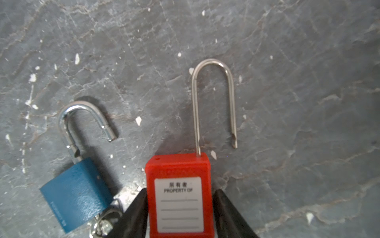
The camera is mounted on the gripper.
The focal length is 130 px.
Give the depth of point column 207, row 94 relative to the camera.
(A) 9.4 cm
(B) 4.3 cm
A
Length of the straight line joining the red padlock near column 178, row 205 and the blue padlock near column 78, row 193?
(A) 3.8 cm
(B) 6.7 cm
B
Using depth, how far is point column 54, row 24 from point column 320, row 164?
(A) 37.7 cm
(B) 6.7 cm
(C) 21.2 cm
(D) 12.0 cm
C
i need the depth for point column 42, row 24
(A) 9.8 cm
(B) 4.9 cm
A
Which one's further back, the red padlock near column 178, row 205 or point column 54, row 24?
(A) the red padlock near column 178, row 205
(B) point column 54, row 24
B
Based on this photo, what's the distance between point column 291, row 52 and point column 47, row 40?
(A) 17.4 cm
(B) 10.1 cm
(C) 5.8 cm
A
